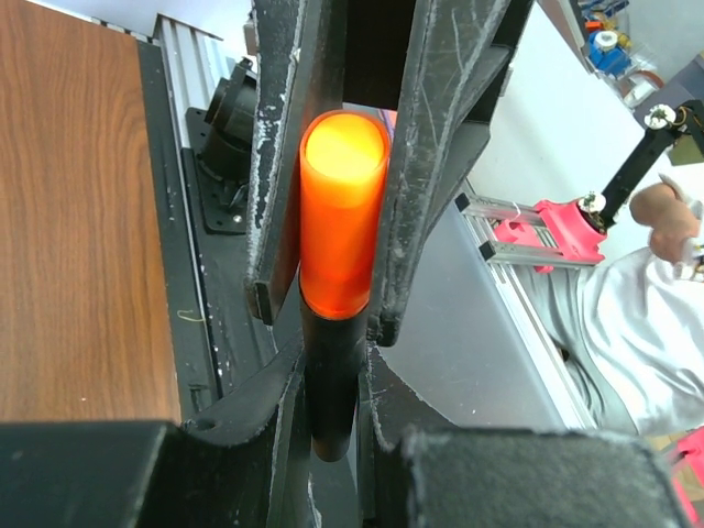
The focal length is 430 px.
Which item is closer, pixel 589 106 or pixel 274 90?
pixel 274 90

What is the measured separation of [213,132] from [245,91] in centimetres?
7.3

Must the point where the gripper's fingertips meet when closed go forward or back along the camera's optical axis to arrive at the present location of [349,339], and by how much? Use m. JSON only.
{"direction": "back", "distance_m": 0.053}

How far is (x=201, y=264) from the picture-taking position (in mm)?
453

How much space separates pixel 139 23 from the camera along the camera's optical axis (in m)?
0.633

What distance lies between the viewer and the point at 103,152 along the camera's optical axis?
1.519 feet

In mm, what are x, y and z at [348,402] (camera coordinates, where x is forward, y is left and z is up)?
(112, 3, -35)

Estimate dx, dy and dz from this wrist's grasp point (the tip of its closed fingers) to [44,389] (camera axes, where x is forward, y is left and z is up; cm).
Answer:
(17.0, 22.8, -6.8)

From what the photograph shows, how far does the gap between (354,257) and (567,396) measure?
2.406ft

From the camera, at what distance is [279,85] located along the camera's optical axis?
6.4 cm

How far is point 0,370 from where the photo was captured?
31.0cm

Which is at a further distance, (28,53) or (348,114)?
(28,53)

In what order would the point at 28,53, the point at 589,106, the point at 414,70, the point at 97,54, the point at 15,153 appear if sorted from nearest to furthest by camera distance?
the point at 414,70
the point at 15,153
the point at 28,53
the point at 97,54
the point at 589,106

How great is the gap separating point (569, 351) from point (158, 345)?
0.967m

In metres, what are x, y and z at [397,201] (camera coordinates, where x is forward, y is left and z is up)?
(0.063, -0.006, 0.010)

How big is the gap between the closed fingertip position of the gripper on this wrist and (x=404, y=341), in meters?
0.421

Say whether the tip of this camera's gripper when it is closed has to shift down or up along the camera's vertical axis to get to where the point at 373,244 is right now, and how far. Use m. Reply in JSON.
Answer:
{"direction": "up", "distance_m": 0.028}

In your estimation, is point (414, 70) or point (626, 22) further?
point (626, 22)

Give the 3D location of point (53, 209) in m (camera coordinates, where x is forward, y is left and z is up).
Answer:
(0.397, 0.287, 0.054)

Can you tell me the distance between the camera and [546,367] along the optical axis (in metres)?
0.702

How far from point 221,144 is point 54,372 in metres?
0.271

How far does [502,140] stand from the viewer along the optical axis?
8.538ft

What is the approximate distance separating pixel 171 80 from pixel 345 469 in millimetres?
543

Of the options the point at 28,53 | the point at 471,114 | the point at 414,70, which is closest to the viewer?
the point at 414,70

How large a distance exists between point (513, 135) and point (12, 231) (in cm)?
260.6

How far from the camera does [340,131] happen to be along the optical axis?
0.070 m

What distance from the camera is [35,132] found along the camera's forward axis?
16.93 inches
